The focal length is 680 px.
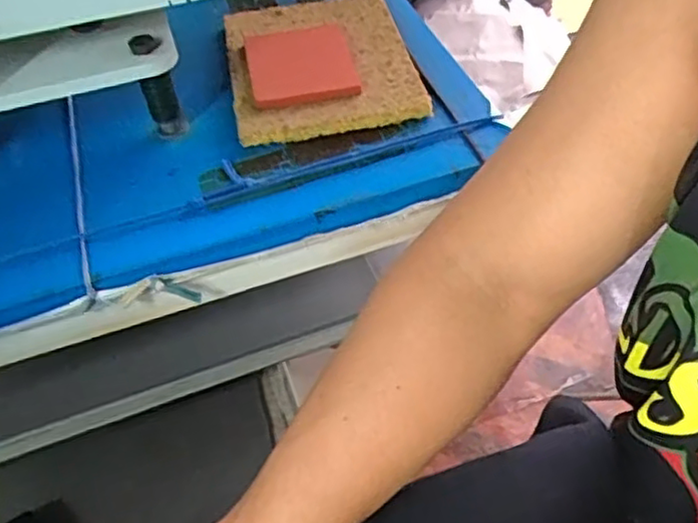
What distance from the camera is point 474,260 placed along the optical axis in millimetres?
333

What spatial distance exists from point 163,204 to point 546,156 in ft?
0.852

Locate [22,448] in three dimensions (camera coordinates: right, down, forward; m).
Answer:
(-0.232, 0.133, 0.513)

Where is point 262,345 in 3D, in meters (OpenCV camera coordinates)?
(-0.064, 0.063, 0.527)

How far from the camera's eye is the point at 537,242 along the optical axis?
30.7cm

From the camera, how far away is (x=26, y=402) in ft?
1.637

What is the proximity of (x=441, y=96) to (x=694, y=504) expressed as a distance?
0.322m

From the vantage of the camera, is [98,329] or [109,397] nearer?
[98,329]

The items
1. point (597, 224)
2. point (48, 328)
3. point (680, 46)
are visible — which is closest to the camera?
point (680, 46)

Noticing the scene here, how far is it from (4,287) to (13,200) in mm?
93

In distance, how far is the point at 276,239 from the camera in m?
0.436

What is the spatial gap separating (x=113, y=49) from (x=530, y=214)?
0.294 metres

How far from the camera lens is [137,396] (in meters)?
0.518

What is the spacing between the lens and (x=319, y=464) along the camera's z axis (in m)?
0.355

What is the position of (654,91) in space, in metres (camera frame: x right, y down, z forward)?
(0.116, -0.064, 0.244)

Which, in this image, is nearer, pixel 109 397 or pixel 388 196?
pixel 388 196

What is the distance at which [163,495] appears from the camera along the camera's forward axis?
54.2cm

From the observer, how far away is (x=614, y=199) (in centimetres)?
27.8

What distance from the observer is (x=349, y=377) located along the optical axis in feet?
1.165

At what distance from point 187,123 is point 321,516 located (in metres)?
0.291

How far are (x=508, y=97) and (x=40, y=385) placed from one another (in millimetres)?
904

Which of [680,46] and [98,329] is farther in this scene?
[98,329]

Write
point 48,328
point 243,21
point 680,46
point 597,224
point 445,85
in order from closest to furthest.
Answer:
1. point 680,46
2. point 597,224
3. point 48,328
4. point 445,85
5. point 243,21
